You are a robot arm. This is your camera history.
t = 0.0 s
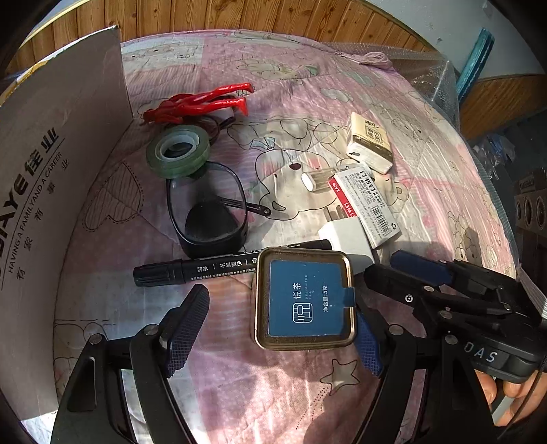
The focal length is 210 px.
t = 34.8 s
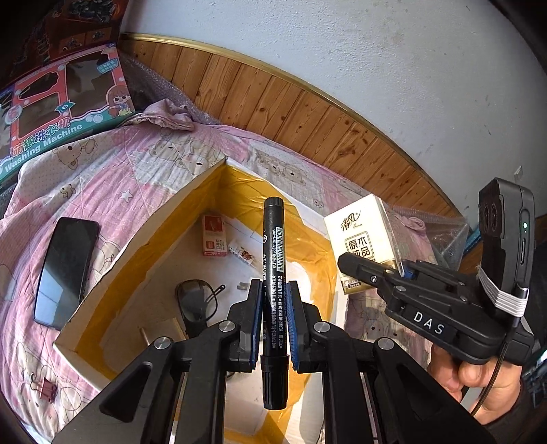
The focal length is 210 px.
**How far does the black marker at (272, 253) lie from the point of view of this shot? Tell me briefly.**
It's 12.5cm away.

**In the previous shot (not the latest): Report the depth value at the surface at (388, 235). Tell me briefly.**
I'd say 15.6cm.

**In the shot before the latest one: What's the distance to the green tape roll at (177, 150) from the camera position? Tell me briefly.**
Close to 13.7cm.

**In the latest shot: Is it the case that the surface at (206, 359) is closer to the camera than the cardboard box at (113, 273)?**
Yep

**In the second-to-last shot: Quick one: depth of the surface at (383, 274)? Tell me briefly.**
Close to 12.1cm.

